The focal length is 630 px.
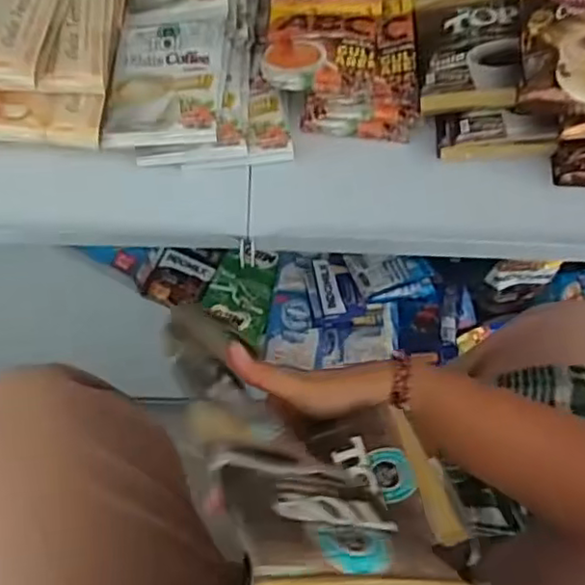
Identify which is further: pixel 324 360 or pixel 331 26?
pixel 324 360

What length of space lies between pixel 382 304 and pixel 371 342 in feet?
0.166

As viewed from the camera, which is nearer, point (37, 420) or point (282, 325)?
point (37, 420)

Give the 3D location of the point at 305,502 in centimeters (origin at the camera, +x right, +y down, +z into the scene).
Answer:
(0.5, 8.4, 25.3)

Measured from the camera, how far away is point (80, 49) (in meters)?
0.445

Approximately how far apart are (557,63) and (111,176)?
1.468 ft

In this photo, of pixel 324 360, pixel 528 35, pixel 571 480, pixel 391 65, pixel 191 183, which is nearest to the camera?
pixel 571 480

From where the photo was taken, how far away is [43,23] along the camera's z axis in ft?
1.419

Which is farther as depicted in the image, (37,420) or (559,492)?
(37,420)

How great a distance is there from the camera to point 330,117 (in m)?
0.477

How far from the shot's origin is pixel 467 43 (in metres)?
0.461

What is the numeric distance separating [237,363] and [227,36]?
0.260 meters

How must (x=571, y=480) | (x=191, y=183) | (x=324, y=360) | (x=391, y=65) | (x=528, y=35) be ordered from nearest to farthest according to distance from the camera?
(x=571, y=480) → (x=528, y=35) → (x=391, y=65) → (x=191, y=183) → (x=324, y=360)

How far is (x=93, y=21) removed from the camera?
0.459 meters

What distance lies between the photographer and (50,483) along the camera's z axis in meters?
0.448

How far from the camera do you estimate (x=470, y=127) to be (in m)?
0.463

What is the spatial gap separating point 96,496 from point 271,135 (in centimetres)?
29.9

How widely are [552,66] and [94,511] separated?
0.436 m

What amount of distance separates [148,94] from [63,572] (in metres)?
0.348

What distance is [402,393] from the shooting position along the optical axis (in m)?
0.402

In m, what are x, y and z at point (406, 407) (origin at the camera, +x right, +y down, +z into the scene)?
(0.071, 0.072, 0.402)

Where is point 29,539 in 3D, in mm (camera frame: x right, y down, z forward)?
(-187, 176, 435)

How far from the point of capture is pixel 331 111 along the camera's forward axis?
1.553ft
